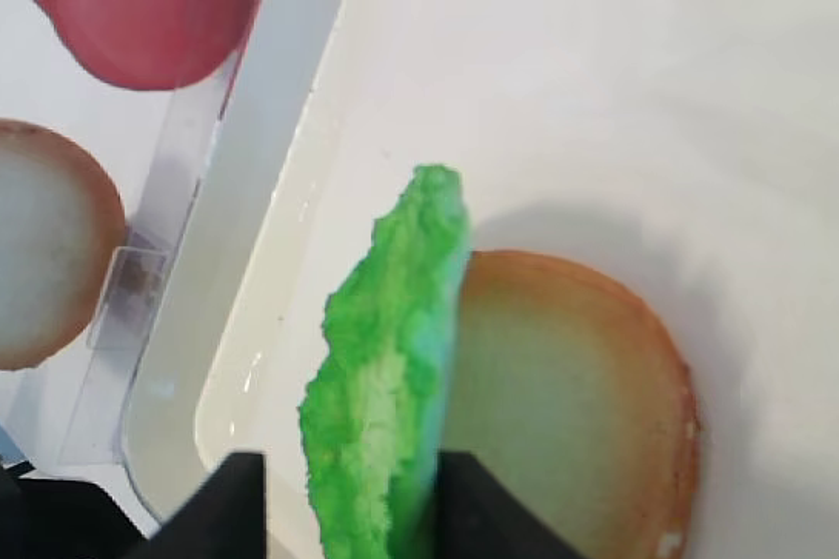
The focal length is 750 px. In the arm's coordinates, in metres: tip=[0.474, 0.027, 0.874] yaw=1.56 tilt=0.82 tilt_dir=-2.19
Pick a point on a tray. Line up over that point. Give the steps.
Tray: at (642, 139)
Spot straight below the gripper: (348, 500)
Offset right in the image ≈ 0.017 m
Offset up in the image ≈ 0.079 m
Image right, in the arm's axes = (cos(yaw), sin(yaw)) = (cos(1.56), sin(1.56)) = (0.011, 1.000)
Image up, in the arm's axes = (-sin(yaw), cos(yaw)) = (-1.000, 0.011)
Move = offset right · image right + offset up · image up = 0.017 · (0.011, 1.000) + 0.079 · (-1.000, 0.011) = (-0.079, 0.018) m
New position = tip + move = (0.474, 0.027) + (-0.079, 0.018) = (0.395, 0.045) m
Length of the move = √((-0.079)² + 0.018²) = 0.081 m
Lined up before the move (within 0.02 m)? 0.081 ≥ 0.02, so no
